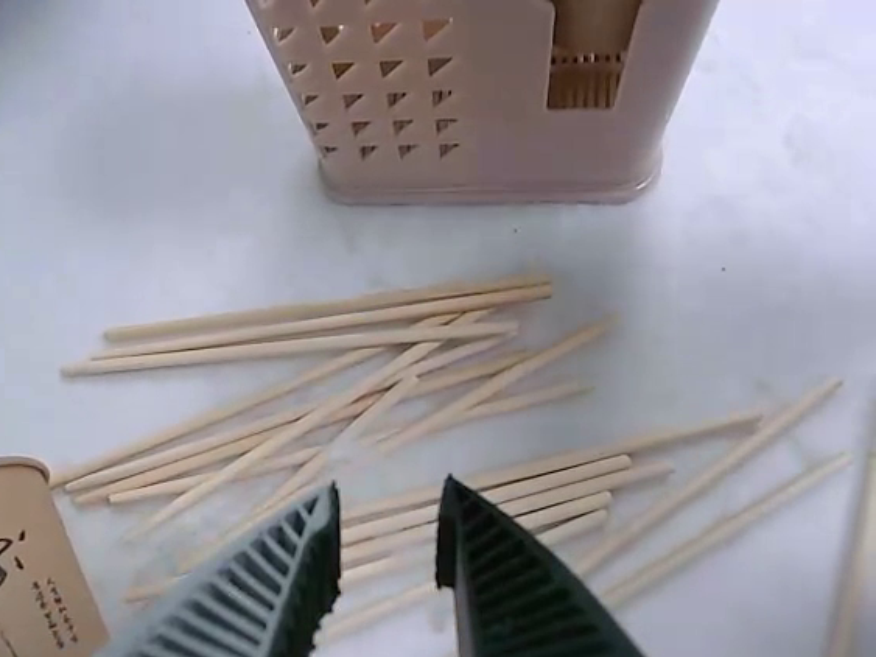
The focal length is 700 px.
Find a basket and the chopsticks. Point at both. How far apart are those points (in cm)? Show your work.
Basket: at (472, 94), depth: about 24.2 cm
Chopsticks: at (349, 391), depth: about 28.6 cm
Difference in the image plane: about 11.2 cm
Depth difference = 28.6 - 24.2 = 4.4 cm
Straight-line distance = sqrt(difference in the image plane^2 + depth difference^2) = sqrt(11.2^2 + 4.4^2) = 12.0 cm
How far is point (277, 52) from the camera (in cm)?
22.9
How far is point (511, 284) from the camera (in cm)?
28.9
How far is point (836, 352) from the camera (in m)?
0.26
